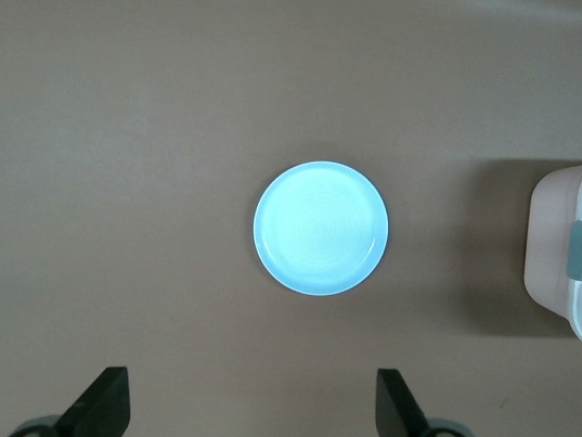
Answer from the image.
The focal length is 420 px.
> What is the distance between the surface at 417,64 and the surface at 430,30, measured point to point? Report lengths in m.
They're about 0.048m apart.
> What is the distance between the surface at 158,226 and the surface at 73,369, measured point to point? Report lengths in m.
They're about 0.250m apart.
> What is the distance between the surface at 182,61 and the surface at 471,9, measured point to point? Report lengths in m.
They're about 0.405m apart.
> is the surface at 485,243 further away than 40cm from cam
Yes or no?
Yes
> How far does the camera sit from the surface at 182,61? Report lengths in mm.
579mm.
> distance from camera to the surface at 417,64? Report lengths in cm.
Around 59.4cm.
